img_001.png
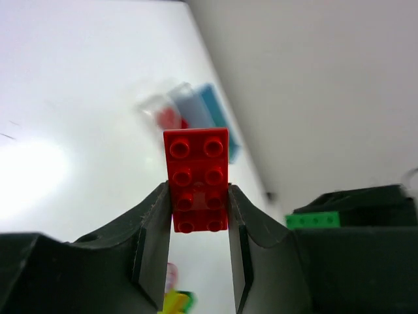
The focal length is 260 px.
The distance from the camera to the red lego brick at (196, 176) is 5.5 inches.
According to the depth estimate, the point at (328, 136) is 30.5 inches from the camera.
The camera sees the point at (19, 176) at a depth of 10.7 inches.
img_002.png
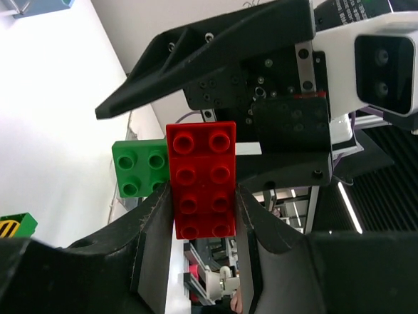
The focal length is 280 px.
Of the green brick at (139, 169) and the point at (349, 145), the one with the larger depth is the point at (349, 145).
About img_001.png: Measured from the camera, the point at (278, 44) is 27.9 inches away.
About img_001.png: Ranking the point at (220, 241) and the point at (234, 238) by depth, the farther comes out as the point at (220, 241).
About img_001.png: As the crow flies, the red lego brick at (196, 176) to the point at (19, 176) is 9.3 inches.
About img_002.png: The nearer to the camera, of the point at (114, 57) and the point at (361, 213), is the point at (114, 57).
